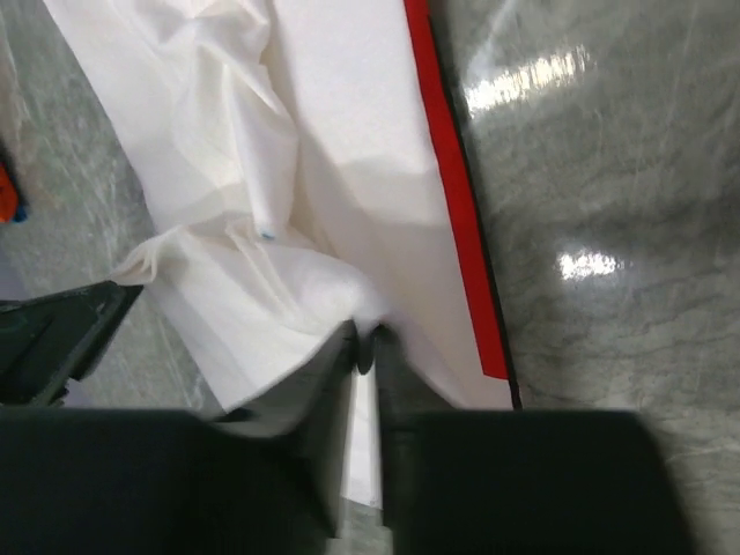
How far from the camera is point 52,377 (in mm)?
247

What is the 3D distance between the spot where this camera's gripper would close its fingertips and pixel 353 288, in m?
0.037

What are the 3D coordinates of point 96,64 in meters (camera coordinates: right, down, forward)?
(-0.174, -0.130, 0.277)

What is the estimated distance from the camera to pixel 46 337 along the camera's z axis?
25.0cm

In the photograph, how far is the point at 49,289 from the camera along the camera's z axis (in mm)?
579

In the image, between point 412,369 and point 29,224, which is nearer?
point 412,369

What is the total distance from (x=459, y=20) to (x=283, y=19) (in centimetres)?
7.7

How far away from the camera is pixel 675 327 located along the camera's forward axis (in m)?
0.157

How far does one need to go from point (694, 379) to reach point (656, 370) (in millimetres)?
12

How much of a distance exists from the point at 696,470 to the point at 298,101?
0.730 feet

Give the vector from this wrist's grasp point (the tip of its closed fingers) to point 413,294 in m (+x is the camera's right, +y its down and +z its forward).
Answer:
(0.021, -0.009, 0.067)

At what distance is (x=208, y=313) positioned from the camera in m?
0.265

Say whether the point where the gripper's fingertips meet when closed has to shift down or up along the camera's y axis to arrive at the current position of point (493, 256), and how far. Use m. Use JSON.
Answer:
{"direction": "up", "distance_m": 0.026}

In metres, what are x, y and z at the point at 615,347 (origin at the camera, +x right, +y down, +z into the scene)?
(0.091, 0.028, 0.173)

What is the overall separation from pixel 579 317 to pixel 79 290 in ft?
0.855

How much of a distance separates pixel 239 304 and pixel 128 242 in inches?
8.05

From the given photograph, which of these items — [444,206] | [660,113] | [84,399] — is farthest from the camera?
[84,399]

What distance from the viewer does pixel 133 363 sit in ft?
1.637

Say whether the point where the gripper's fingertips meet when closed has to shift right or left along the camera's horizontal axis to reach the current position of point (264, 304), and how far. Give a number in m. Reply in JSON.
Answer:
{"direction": "left", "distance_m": 0.052}

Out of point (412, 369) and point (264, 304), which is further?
point (264, 304)

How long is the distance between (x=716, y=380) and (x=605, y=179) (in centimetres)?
8.1

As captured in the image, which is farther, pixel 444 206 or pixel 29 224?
pixel 29 224

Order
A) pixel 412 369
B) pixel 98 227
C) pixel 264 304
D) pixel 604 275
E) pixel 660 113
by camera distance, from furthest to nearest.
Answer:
1. pixel 98 227
2. pixel 264 304
3. pixel 604 275
4. pixel 660 113
5. pixel 412 369

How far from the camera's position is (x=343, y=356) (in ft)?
0.373

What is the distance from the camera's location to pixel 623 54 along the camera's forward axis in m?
0.135

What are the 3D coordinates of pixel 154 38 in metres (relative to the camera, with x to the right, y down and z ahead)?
(-0.113, -0.118, 0.225)

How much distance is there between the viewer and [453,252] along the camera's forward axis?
0.634 feet
